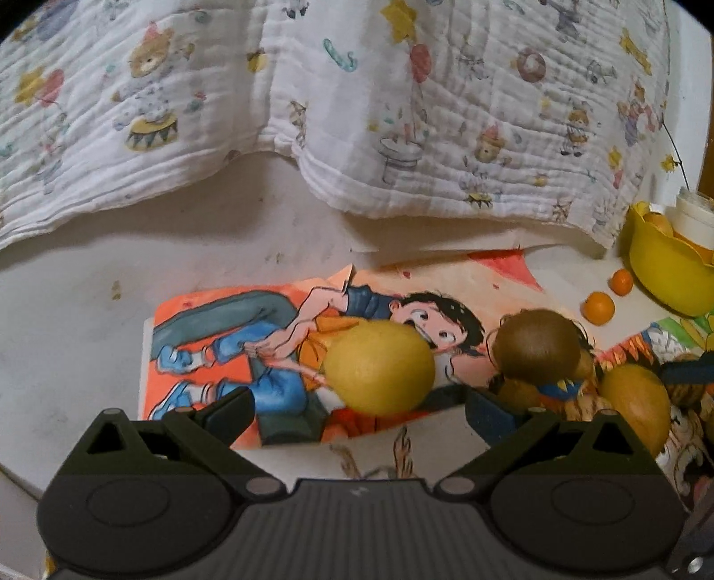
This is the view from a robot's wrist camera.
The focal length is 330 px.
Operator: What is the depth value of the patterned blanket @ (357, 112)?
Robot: 155 mm
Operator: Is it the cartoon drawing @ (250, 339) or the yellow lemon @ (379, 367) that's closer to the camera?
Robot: The yellow lemon
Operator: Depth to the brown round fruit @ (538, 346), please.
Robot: 202 mm
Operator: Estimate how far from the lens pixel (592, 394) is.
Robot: 211 mm
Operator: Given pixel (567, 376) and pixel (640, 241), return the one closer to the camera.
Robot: Pixel (567, 376)
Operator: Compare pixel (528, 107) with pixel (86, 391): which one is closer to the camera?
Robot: Pixel (528, 107)
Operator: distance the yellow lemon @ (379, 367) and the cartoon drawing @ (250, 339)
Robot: 106 mm
